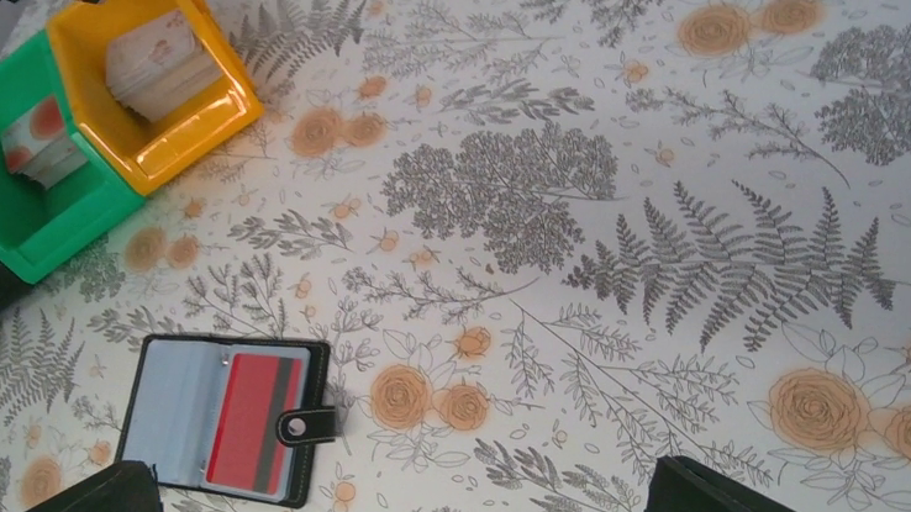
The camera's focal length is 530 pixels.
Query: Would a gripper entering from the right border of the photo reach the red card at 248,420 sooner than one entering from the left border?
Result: No
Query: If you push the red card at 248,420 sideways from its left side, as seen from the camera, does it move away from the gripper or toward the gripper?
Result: Toward the gripper
